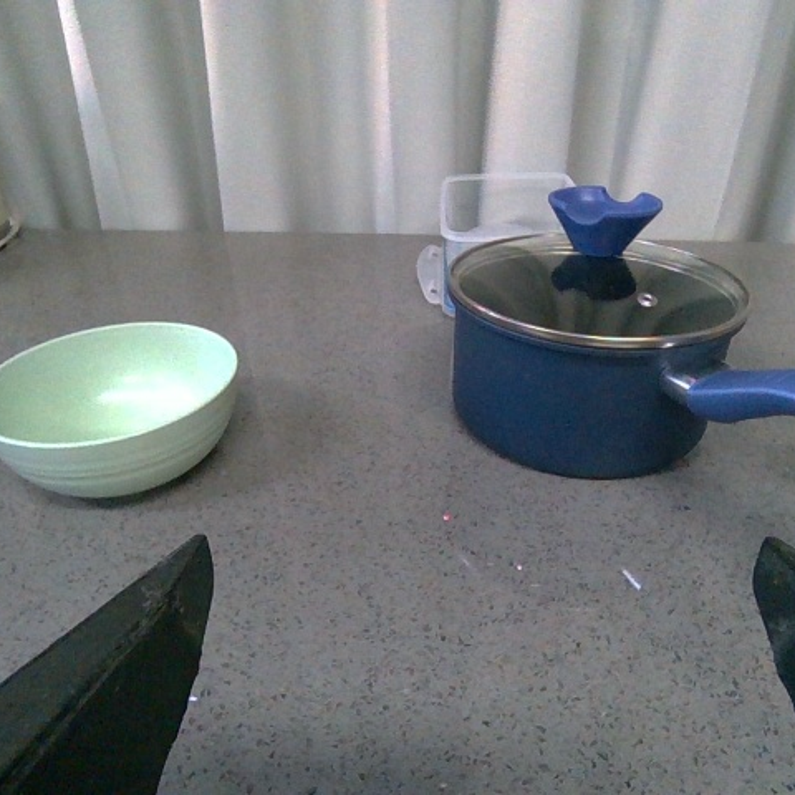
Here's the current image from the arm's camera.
- Is the pixel column number of the green bowl at (106, 408) lower than that of the image's centre column?
A: yes
B: no
- A
- If the camera pans left, does the green bowl at (106, 408) leave the frame earlier or later than whatever is at the centre right now?
A: earlier
B: later
- B
